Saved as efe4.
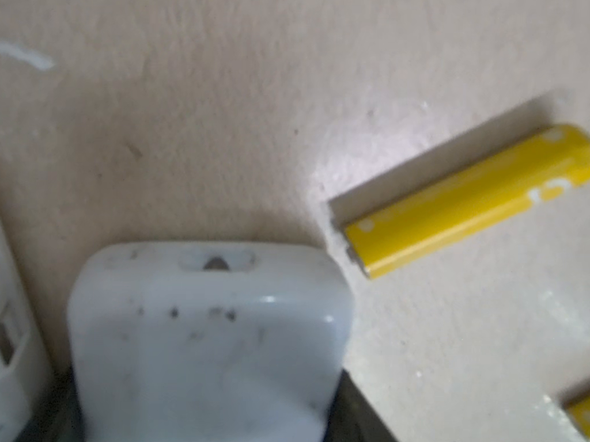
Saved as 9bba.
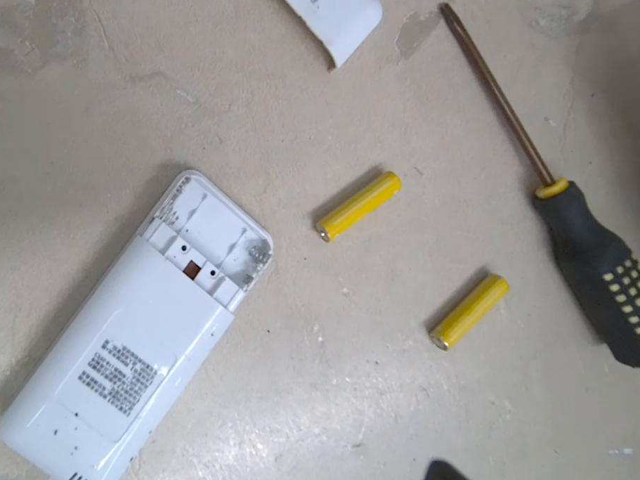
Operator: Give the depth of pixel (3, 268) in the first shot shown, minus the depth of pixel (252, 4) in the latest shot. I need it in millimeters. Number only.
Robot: -146
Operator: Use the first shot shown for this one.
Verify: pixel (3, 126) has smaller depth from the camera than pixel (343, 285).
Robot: yes
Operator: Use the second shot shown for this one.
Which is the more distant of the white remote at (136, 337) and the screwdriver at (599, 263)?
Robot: screwdriver
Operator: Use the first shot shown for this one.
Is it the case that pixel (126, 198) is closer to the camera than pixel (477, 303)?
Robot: yes
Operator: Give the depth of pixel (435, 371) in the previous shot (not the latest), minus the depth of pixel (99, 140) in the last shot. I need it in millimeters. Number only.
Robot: -69
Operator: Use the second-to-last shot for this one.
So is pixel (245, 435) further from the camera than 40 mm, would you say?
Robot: yes
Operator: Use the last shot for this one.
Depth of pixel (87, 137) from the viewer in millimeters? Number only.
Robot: 183
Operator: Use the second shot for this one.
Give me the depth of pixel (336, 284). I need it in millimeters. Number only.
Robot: 235
